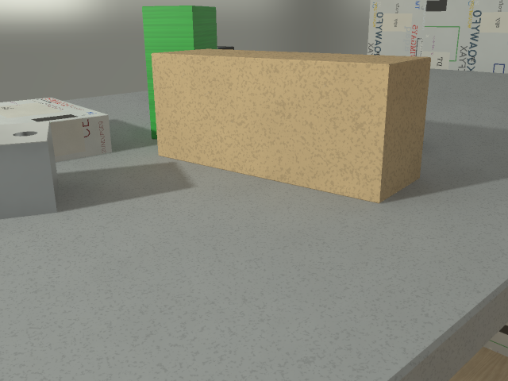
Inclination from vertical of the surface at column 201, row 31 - 0 deg
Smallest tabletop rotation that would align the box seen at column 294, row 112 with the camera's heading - 52 deg
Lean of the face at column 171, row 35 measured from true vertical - 0 deg
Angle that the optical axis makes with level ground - 18 deg
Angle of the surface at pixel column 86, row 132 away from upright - 0 deg
